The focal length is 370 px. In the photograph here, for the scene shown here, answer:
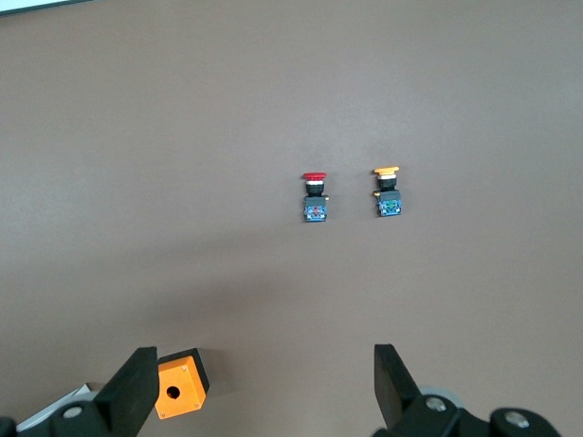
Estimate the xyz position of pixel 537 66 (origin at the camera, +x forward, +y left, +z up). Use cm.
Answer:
(58.3, -39.3, 24.3)

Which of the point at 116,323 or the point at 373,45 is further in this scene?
the point at 116,323

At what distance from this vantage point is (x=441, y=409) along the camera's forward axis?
0.332ft

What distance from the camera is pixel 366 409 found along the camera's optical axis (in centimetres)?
64.4

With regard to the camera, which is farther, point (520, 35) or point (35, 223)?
point (35, 223)

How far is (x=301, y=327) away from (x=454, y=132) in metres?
0.413

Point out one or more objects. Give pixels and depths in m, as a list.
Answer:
- orange box (180, 387): 0.578 m

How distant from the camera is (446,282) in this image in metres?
0.620

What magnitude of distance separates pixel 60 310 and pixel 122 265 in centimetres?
14.0

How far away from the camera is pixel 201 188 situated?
609mm

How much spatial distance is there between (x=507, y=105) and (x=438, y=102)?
113 millimetres

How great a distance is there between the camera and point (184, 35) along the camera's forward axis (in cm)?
58.5

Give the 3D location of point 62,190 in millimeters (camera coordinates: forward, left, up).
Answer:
(612, 387, 48)

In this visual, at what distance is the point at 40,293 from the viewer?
2.067 feet

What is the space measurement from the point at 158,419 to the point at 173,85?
0.581 m

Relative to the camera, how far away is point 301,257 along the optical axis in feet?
2.031

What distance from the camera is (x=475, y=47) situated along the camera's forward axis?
1.908 ft

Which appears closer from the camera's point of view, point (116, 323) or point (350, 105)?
point (350, 105)
